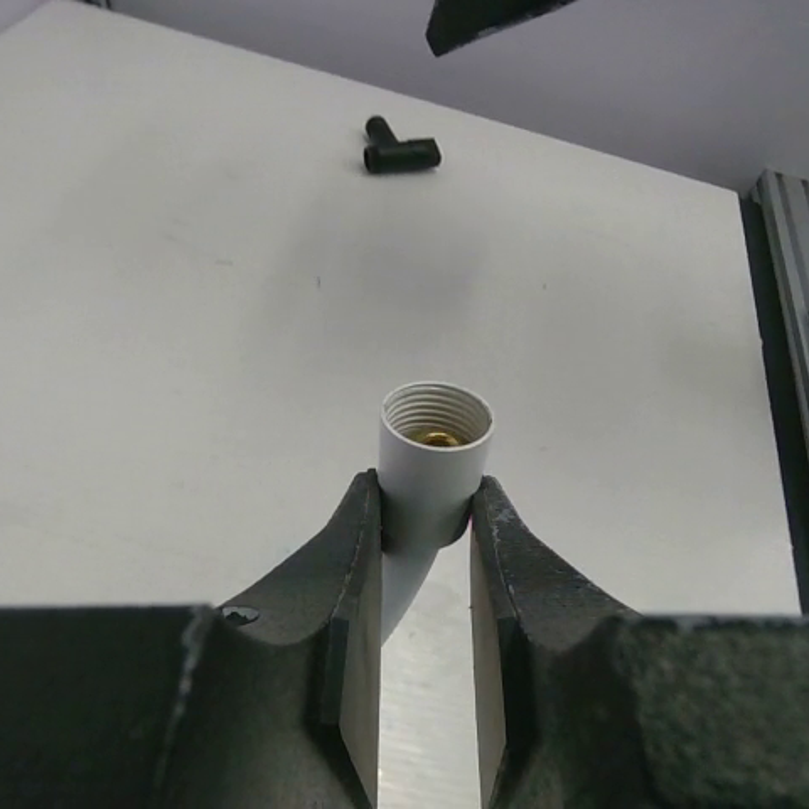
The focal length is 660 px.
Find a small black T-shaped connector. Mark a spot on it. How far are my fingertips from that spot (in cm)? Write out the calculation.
Where the fingertips would meet: pixel (431, 491), depth ≈ 14.9 cm
Small black T-shaped connector: pixel (391, 155), depth ≈ 55.5 cm
Forward = object depth − fingertip depth = 55.5 − 14.9 = 40.6 cm
Right of the fingertips ≈ -3.8 cm
Down from the fingertips ≈ -23.5 cm
Total distance = √(forward² + right² + down²) = √(40.6² + (-3.8)² + (-23.5)²) = 47.1 cm
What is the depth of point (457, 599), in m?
0.355
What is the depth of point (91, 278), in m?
0.437
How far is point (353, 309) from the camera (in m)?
0.465
